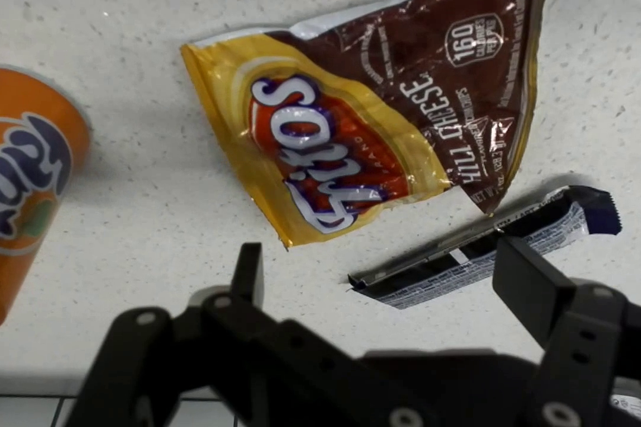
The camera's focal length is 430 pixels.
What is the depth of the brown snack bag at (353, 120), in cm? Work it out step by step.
Real size ≈ 13.3 cm
Endpoints: (220, 143), (535, 90)
Size in the image = √((535 − 220)² + (143 − 90)²) = 319 px
Distance = focal length × real size ÷ size in the image = 430 × 13.3 ÷ 319 = 17.9 cm
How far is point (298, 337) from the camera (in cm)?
9.1
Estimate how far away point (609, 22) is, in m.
0.167
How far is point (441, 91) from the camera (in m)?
0.169
